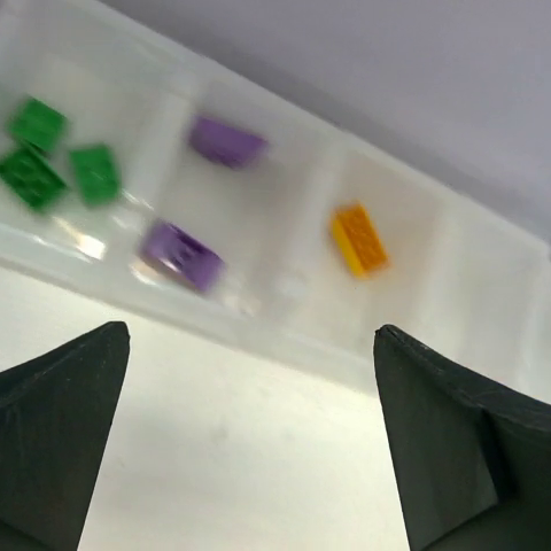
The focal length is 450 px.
Mirror the photo across its vertical centre line. From the green brick @ (93, 163), which way is the orange-yellow brick @ (351, 229) now, right or left?
A: right B: left
B
If a card slides sideways across the lens and the orange-yellow brick @ (351, 229) is still visible after the purple brick @ (175, 251) is hidden, which side did the card come from, left or right?
A: right B: left
B
Viewing the camera frame through a mirror by mistake, on which side of the gripper would the purple brick @ (175, 251) seem to be, right or left?
A: left B: right
B
